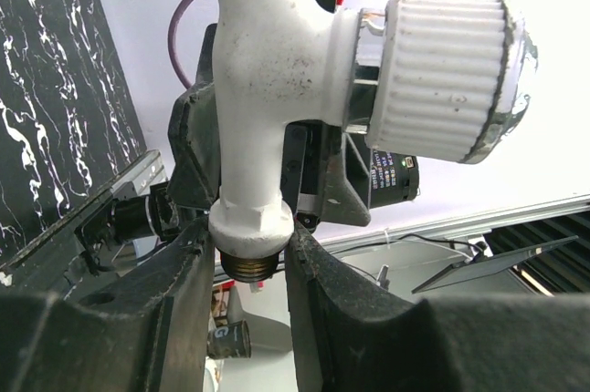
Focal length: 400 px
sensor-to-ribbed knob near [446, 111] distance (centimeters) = 8.6
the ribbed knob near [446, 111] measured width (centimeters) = 2.7
